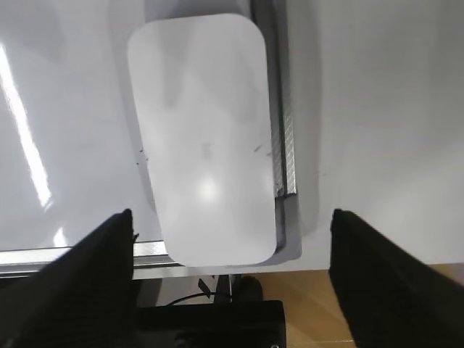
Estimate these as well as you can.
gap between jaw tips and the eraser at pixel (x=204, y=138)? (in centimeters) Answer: Around 6.1 cm to the eraser at pixel (x=204, y=138).
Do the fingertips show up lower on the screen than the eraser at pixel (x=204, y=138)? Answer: Yes.
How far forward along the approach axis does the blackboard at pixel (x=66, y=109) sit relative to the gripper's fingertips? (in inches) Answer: 3.8 in in the pointing direction.
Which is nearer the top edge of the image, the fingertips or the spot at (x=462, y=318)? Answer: The fingertips are closer to the top edge than the spot at (x=462, y=318).
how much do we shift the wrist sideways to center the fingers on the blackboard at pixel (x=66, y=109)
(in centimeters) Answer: 8.9 cm to the left or so.
